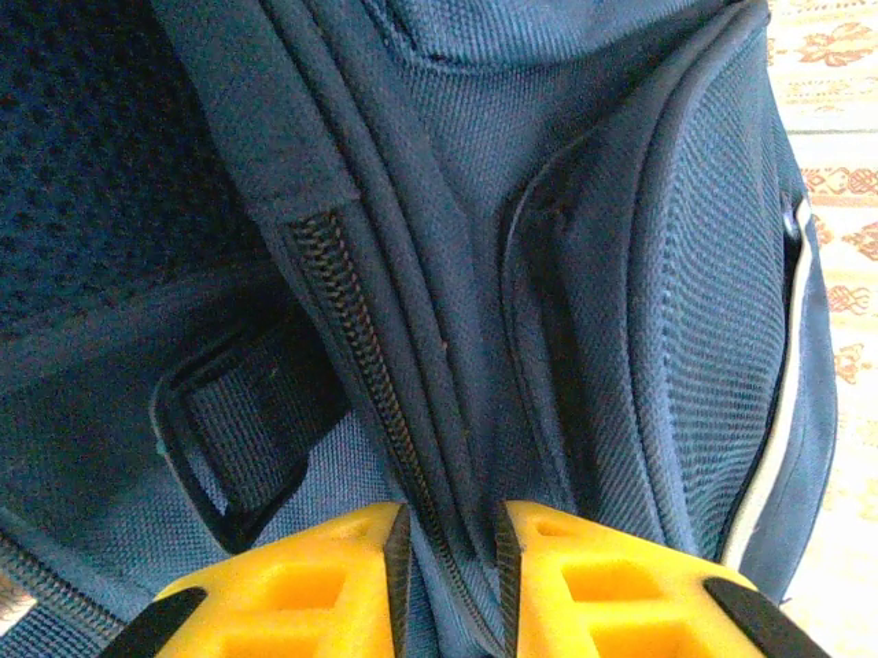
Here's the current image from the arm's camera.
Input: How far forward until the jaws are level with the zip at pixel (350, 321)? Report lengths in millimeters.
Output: 8 millimeters.
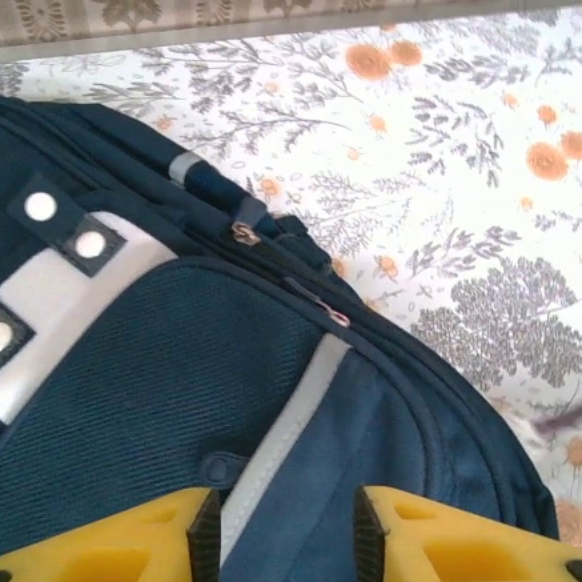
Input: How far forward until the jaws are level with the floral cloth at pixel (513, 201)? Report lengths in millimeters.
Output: 365 millimeters.
